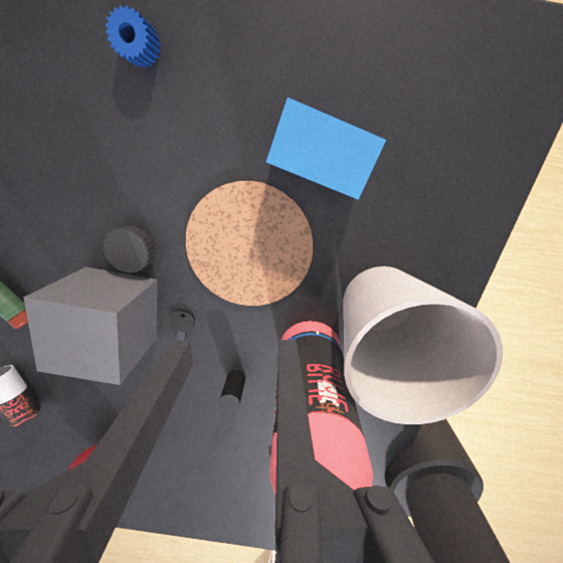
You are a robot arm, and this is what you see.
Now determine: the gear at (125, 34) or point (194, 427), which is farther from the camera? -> Point (194, 427).
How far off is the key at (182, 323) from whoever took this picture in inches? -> About 9.5 inches.
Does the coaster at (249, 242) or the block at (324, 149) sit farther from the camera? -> The coaster.
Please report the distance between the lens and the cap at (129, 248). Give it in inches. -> About 8.3 inches.
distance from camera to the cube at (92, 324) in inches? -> About 7.2 inches.
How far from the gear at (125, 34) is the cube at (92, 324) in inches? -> About 6.7 inches.
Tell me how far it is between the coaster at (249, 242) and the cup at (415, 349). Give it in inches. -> About 5.6 inches.
